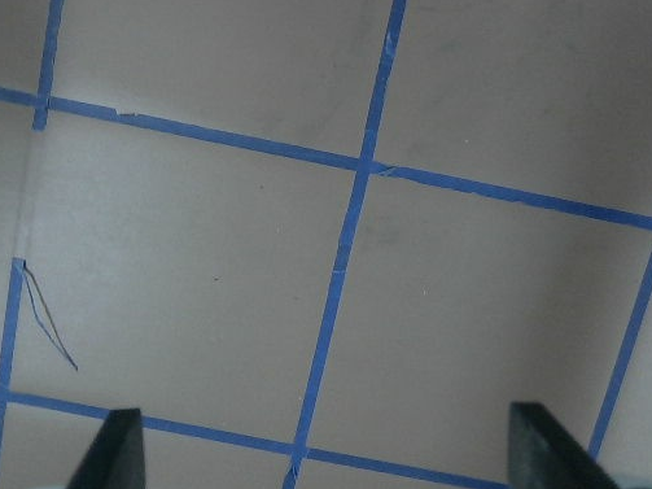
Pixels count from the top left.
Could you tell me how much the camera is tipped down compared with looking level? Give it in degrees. 76°
